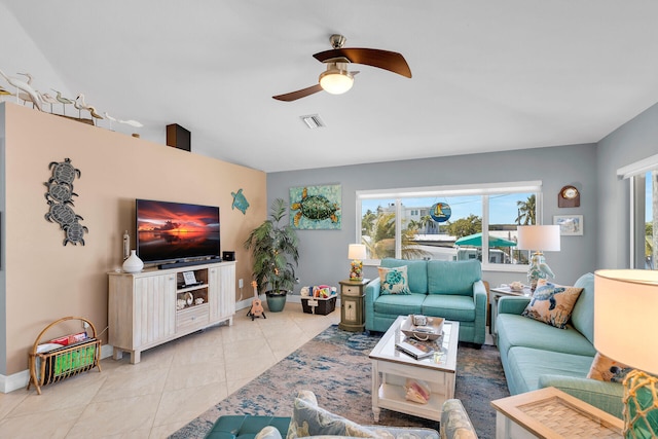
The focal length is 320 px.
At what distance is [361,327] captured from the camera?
4.03 metres

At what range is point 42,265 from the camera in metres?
2.86

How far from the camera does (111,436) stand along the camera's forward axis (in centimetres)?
206

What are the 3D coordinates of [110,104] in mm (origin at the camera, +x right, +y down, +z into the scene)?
(-2640, -1392, 3867)

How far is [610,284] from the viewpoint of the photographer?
39.6 inches

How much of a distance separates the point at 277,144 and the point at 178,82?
1.60m

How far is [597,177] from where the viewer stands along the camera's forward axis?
396cm

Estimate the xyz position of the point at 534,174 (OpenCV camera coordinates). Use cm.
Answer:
(273, -60, 426)

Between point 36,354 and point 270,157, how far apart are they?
3.66 metres

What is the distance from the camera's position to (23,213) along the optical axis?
8.94 feet

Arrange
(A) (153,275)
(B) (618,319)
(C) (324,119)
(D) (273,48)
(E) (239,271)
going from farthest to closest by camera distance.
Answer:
(E) (239,271) > (C) (324,119) > (A) (153,275) > (D) (273,48) > (B) (618,319)

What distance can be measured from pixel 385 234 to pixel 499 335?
2.48 meters

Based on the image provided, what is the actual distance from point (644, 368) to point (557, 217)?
3.85 m

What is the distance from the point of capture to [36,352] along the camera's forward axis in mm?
2645

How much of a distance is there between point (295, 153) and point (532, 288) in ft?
11.8

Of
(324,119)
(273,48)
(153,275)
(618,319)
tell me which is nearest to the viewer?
(618,319)

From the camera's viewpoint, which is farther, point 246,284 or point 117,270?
point 246,284

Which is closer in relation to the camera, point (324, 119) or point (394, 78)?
point (394, 78)

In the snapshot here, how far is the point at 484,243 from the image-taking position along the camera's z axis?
15.1 feet

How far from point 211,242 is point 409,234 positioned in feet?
9.76

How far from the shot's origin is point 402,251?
511 centimetres

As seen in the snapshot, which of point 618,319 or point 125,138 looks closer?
point 618,319

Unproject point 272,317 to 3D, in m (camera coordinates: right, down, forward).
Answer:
(-0.83, 1.45, 4.75)
